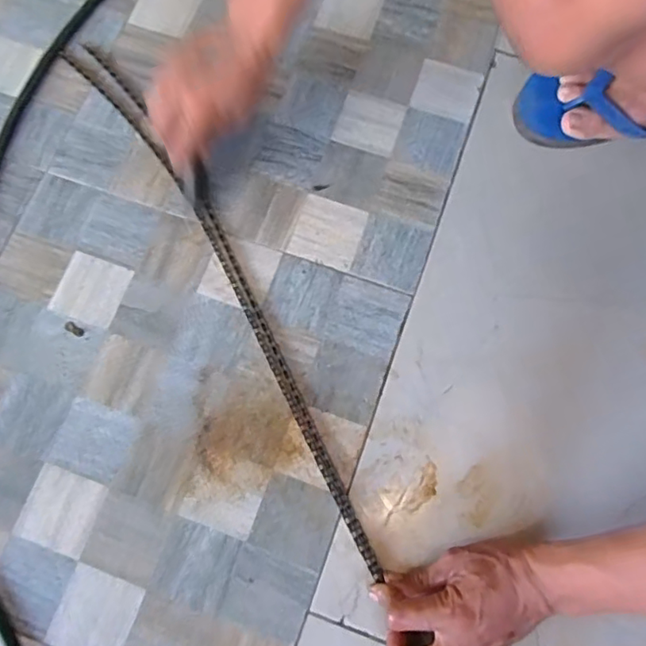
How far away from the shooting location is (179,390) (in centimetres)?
52.1

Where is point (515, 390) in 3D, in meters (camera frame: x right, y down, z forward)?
(0.178, 0.063, 0.536)

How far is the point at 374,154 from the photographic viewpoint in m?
0.60

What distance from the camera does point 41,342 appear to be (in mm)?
530

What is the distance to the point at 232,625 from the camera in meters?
0.47

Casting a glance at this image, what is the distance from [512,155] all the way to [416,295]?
186mm

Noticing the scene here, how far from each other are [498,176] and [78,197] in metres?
0.43

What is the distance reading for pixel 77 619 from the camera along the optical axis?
46.5 cm

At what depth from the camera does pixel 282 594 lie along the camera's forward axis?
1.572 feet

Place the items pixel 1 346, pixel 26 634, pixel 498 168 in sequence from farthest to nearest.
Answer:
pixel 498 168
pixel 1 346
pixel 26 634

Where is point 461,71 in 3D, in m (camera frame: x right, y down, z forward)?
(0.149, -0.272, 0.625)

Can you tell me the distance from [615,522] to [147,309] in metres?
0.46

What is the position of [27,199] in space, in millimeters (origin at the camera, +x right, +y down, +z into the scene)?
(-304, -127, 570)

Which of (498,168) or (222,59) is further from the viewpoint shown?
(498,168)

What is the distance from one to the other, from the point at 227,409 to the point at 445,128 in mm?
369

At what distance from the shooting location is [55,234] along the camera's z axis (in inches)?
22.08

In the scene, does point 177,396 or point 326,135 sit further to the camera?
point 326,135

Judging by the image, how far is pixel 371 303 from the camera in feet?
1.81

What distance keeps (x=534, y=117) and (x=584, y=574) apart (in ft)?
1.39

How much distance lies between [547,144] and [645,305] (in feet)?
0.61

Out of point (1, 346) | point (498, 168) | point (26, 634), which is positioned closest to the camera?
point (26, 634)

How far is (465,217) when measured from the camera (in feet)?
1.90

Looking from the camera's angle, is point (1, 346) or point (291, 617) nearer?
point (291, 617)
